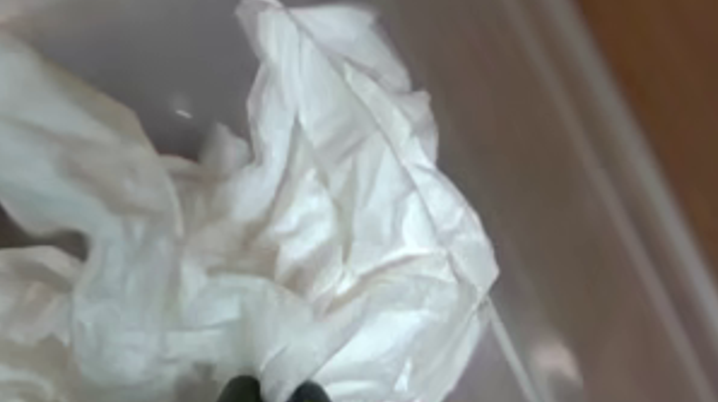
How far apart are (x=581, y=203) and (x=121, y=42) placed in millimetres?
206

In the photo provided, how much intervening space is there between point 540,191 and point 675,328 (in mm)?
85

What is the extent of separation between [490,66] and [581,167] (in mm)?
60

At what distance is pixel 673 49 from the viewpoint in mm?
384

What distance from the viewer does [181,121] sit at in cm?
29.1

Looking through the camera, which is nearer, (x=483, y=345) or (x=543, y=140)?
(x=483, y=345)

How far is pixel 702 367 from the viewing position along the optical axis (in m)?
0.36

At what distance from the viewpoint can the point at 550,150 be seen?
1.149 ft

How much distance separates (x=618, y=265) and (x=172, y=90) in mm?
204

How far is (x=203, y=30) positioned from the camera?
0.30m

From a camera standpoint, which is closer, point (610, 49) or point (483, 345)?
point (483, 345)

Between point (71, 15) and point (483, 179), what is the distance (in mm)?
178

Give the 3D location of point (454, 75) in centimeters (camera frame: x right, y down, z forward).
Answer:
(4.0, -5.4, 33.8)

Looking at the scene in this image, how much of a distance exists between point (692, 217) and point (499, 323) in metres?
0.11

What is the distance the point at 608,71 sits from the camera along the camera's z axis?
369mm

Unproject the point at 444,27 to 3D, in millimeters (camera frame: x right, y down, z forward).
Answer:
(36, -75, 340)

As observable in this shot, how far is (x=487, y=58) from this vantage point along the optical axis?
346 mm

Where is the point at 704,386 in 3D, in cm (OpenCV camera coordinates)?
(14.7, 7.9, 35.8)

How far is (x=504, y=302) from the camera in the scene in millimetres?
328

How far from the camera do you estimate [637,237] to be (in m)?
0.36
